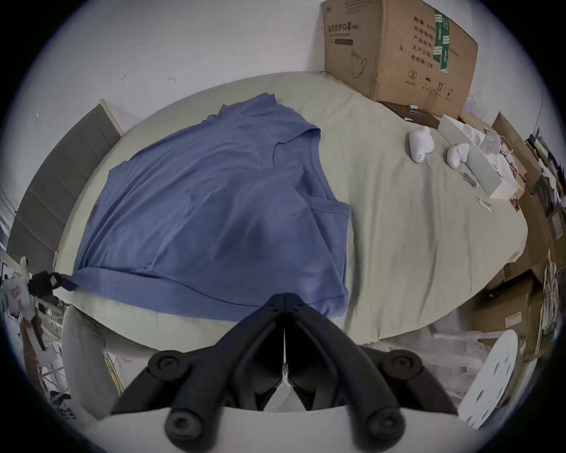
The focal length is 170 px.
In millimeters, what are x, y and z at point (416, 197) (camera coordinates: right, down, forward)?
(205, -45, 203)

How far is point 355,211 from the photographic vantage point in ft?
0.640

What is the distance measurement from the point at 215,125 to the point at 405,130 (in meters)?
0.488

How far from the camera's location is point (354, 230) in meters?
0.183

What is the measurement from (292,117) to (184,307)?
404 millimetres

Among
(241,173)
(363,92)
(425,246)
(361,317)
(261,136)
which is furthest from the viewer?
(363,92)

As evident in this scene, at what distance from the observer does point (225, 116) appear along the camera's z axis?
0.381 metres

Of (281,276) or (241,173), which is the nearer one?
(281,276)

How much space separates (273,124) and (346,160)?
182 millimetres

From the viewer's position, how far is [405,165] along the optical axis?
239 millimetres

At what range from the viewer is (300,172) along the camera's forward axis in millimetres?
232

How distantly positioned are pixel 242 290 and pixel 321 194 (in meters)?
0.150

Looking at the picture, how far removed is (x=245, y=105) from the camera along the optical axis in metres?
0.408

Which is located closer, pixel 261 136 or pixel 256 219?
pixel 256 219

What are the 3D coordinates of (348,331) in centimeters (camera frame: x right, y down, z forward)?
(6.3, 10.1, 13.5)

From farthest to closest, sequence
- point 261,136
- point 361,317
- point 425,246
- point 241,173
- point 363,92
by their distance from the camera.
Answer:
point 363,92 > point 261,136 > point 241,173 > point 425,246 > point 361,317

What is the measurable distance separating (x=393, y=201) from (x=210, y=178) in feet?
0.916

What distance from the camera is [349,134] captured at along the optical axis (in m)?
0.283

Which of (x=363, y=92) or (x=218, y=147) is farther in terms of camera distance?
(x=363, y=92)

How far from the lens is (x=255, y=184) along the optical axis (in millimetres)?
224

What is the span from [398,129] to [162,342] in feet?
1.982

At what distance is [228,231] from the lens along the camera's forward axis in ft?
0.641

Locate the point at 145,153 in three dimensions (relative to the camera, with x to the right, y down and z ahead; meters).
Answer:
(-0.427, -0.228, 0.373)
